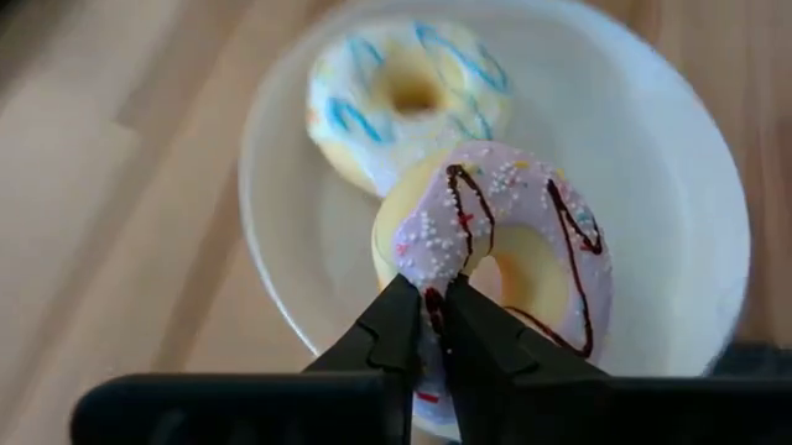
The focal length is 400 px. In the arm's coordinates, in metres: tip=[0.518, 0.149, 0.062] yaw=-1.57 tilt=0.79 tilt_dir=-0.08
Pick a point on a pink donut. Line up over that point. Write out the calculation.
Pink donut: pixel (505, 254)
Where the gripper would land: (417, 326)
Offset right in the picture ≈ 0.022 m
Offset up in the picture ≈ 0.014 m
Picture right, in the arm's axes = (cos(yaw), sin(yaw)) = (cos(-1.57), sin(-1.57)) = (0.001, -1.000)
Picture up, in the arm's axes = (-sin(yaw), cos(yaw)) = (1.000, 0.001)
Move = offset right * picture right + offset up * picture up = 0.022 * (0.001, -1.000) + 0.014 * (1.000, 0.001) = (0.014, -0.022) m
Goal = tip + move = (0.518, 0.149) + (0.014, -0.022) = (0.532, 0.127) m
Distance to move = sqrt(0.014^2 + (-0.022)^2) = 0.026 m
Already lined up (within 0.02 m)? 0.026 >= 0.02, so no
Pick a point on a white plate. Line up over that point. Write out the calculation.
White plate: pixel (670, 173)
Where the gripper would land: (417, 326)
Offset right in the picture ≈ 0.113 m
Offset up in the picture ≈ 0.067 m
Picture right, in the arm's axes = (cos(yaw), sin(yaw)) = (cos(-1.57), sin(-1.57)) = (0.001, -1.000)
Picture up, in the arm's axes = (-sin(yaw), cos(yaw)) = (1.000, 0.001)
Move = offset right * picture right + offset up * picture up = 0.113 * (0.001, -1.000) + 0.067 * (1.000, 0.001) = (0.067, -0.113) m
Goal = tip + move = (0.518, 0.149) + (0.067, -0.113) = (0.585, 0.036) m
Distance to move = sqrt(0.067^2 + (-0.113)^2) = 0.131 m
Already lined up (within 0.02 m)? 0.131 >= 0.02, so no
